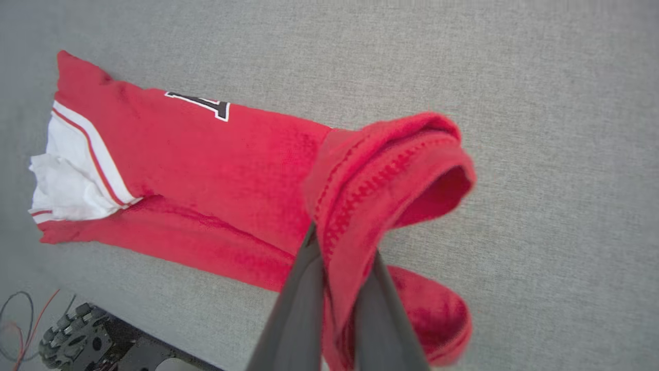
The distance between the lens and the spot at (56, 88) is 11 in.
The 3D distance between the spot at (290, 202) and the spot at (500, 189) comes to 6 in.
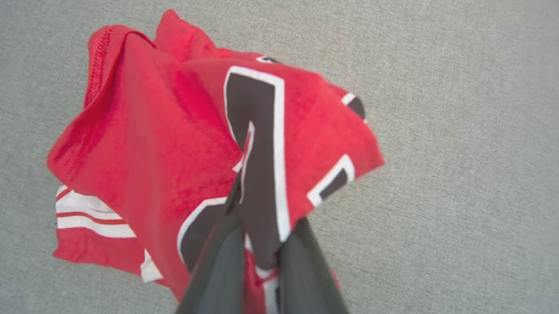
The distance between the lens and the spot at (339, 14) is 10 in.
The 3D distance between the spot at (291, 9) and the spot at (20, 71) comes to 10 in.
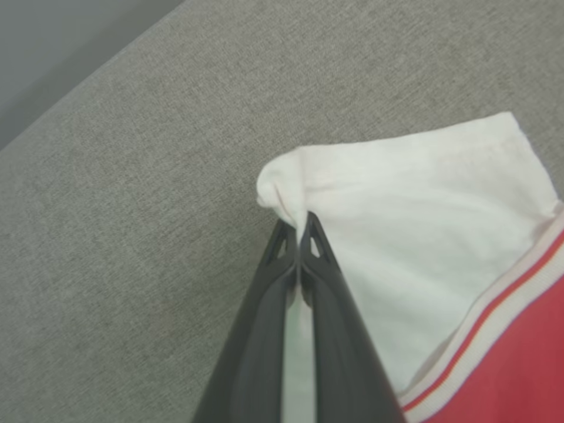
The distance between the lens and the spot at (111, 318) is 5 in.
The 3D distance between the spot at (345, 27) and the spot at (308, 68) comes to 1 in.
